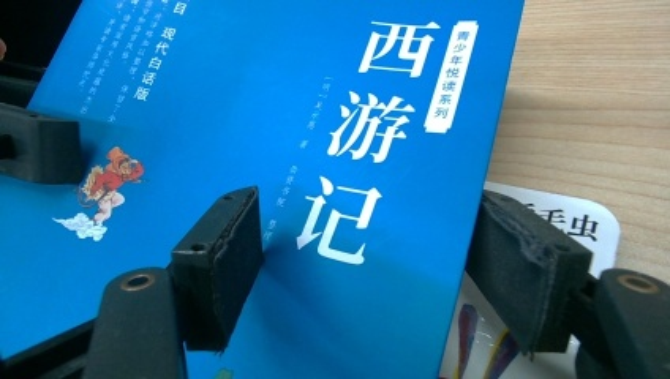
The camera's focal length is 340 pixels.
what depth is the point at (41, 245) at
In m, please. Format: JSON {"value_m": 0.132}
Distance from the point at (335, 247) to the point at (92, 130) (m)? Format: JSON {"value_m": 0.118}
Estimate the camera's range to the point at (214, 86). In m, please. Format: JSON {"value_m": 0.135}
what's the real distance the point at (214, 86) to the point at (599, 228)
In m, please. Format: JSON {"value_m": 0.141}
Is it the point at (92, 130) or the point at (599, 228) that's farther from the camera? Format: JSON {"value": "point at (92, 130)"}
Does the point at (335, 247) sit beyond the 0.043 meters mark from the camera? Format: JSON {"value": true}
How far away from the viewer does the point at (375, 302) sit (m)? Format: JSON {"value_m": 0.082}
